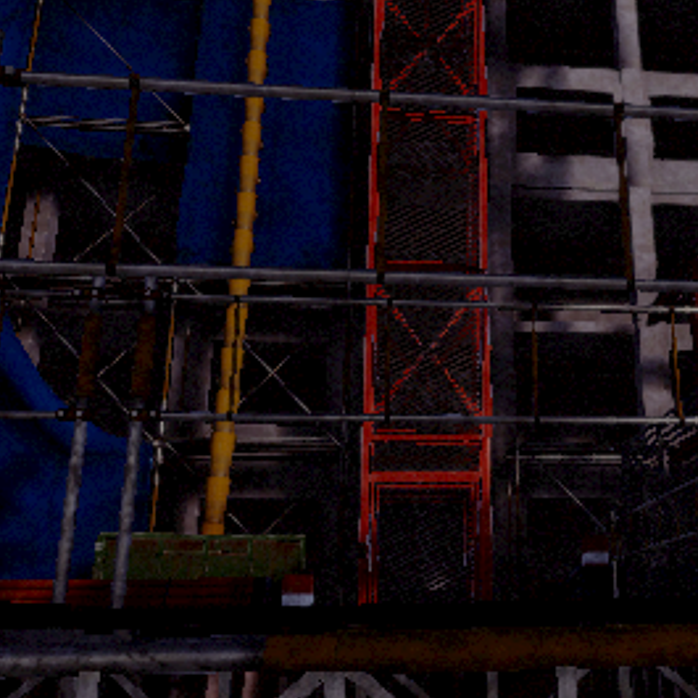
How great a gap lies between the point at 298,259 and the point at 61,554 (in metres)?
17.8

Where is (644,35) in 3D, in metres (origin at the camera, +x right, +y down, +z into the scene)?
(10.35, -10.88, 28.27)

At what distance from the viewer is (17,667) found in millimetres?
1816

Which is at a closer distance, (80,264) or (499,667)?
(499,667)

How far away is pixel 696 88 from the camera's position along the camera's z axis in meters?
24.1

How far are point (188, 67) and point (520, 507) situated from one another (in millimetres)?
14298

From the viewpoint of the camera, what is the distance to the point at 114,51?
23005mm

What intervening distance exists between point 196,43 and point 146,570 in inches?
541

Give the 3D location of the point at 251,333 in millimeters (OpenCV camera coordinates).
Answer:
(-2290, -356, 22437)

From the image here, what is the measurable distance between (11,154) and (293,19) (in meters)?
7.72

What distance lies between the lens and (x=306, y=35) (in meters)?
22.9

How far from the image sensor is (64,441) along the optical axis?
19.4 metres

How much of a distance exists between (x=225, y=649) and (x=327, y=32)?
22929mm

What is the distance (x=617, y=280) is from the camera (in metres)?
2.01

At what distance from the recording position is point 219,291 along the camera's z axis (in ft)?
71.8

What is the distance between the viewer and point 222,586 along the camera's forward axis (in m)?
13.0

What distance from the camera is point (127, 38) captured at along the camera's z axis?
23610mm

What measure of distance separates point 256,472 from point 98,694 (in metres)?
19.7

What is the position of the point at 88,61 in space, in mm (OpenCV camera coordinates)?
(-6398, -7311, 23475)
